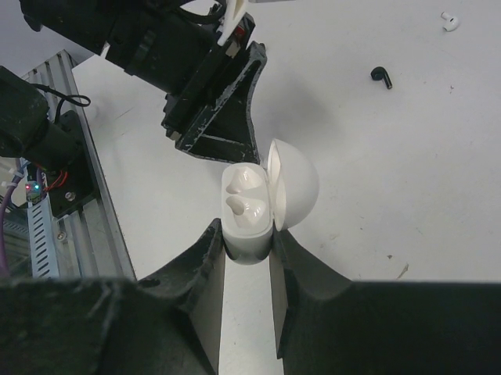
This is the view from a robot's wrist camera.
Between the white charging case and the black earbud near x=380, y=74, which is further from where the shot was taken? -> the black earbud
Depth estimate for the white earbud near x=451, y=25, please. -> 368 mm
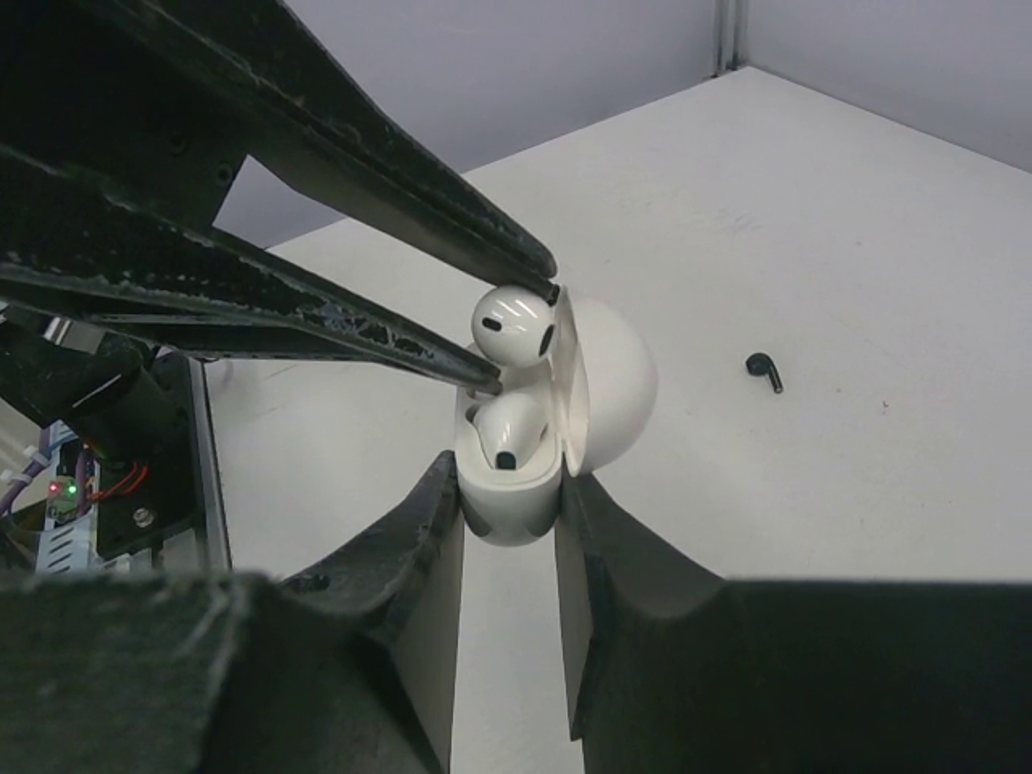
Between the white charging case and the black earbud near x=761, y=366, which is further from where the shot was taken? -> the black earbud
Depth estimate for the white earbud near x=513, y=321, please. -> 118 mm
